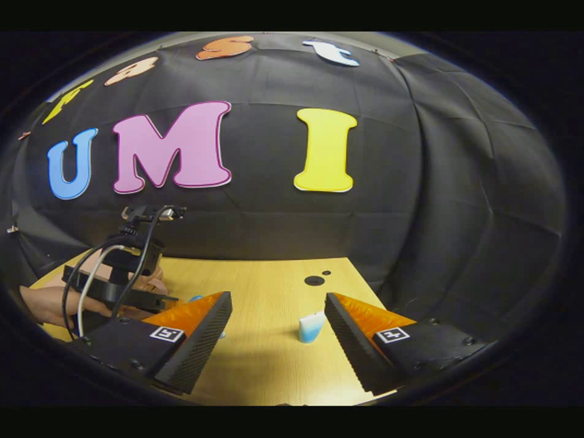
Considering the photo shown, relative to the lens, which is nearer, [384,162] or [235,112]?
[235,112]

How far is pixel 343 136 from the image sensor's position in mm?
411

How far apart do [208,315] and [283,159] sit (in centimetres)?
40.0

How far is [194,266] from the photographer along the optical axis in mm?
503

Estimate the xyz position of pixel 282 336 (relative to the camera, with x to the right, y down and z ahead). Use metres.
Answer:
(-0.011, 0.239, 0.270)

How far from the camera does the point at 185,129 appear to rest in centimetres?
33.0

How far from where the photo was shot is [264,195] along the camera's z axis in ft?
1.498

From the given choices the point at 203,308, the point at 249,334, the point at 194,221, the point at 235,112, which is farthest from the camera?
the point at 194,221

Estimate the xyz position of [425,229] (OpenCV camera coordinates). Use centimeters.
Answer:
(50.1, 3.0, 54.1)

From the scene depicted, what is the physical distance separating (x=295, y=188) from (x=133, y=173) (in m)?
0.464

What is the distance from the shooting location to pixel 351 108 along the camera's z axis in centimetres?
37.5

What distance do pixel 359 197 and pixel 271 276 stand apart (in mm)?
352

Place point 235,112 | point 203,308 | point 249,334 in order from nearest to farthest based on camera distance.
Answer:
point 203,308 < point 249,334 < point 235,112

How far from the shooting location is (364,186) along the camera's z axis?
0.491 meters

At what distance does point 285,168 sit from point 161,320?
418mm

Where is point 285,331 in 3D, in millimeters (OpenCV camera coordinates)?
(-6, 236, 282)

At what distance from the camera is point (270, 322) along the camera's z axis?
0.306 metres

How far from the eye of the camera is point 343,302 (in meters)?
0.118

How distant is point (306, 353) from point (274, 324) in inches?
3.92

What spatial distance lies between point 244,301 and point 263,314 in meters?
0.061

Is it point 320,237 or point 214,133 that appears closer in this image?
point 214,133

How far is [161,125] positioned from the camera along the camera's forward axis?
0.997 ft
